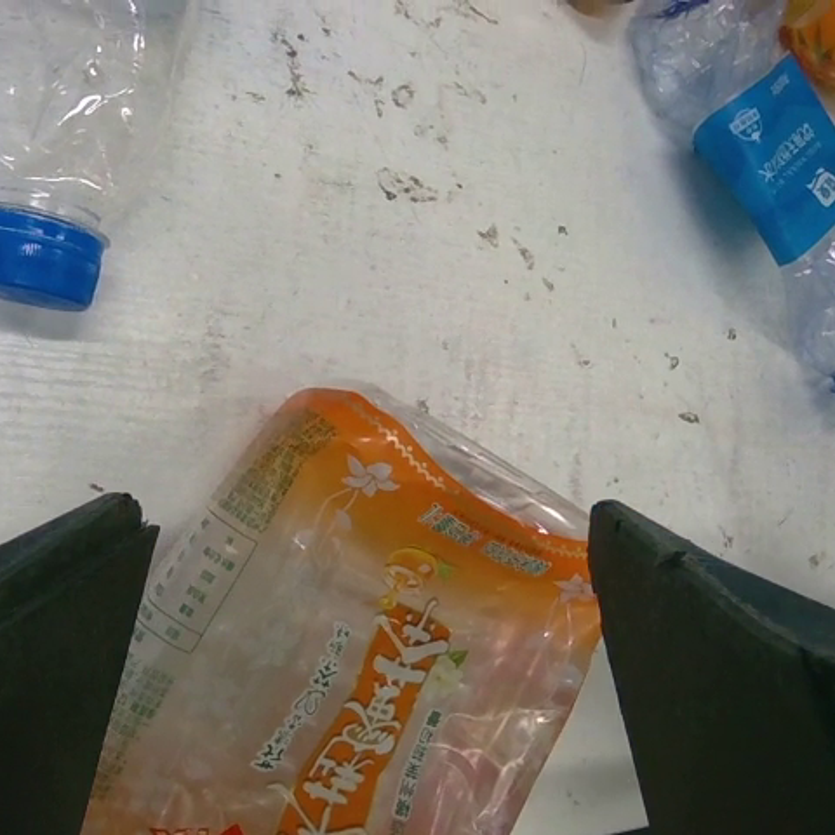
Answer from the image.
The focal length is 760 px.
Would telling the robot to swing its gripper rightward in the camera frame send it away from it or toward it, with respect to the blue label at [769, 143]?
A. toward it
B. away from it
A. toward it

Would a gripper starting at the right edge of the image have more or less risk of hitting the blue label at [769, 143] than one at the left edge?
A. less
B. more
B. more

